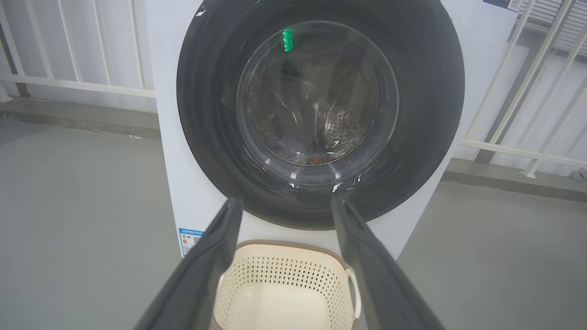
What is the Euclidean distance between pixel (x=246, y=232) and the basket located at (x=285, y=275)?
5.9 in

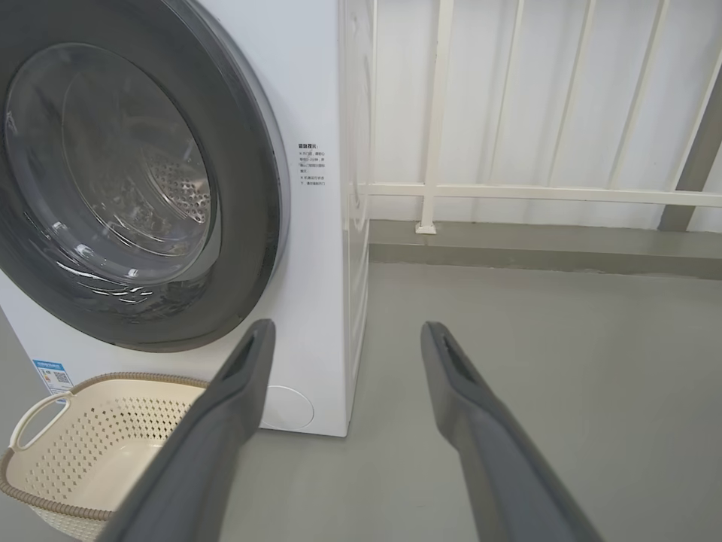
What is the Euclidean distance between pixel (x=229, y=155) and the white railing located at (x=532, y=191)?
41.2 in

